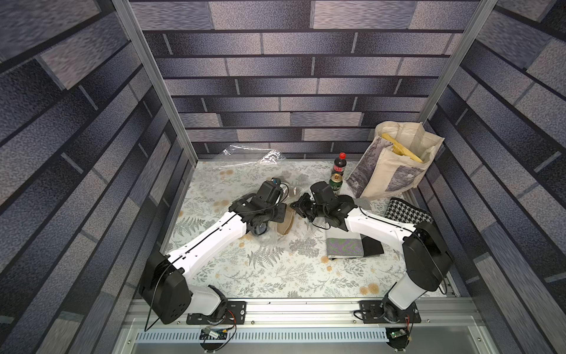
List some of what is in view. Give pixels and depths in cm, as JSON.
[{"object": "yellow object in tote", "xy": [396, 147], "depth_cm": 93.3}, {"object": "dark soy sauce bottle", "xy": [339, 166], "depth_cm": 107.7}, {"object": "aluminium base rail", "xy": [452, 327], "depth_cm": 76.3}, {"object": "beige canvas tote bag", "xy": [401, 152], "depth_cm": 92.0}]
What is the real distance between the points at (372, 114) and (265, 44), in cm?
59.8
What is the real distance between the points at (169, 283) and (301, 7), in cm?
89.9
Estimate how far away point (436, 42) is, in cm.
81.1
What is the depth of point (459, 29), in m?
0.773
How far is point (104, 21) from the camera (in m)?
0.652
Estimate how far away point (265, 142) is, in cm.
118.1
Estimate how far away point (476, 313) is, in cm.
76.2
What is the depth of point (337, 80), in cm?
93.2
